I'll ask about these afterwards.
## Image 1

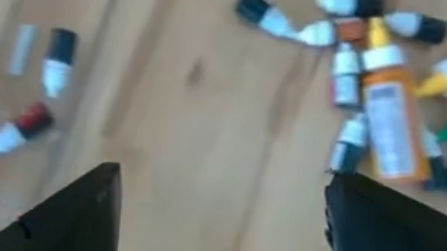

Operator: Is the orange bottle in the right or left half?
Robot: right
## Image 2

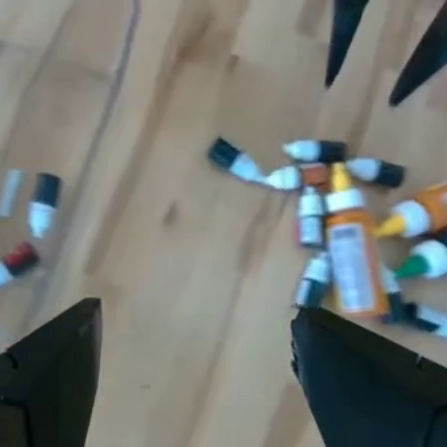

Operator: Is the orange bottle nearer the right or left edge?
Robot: right
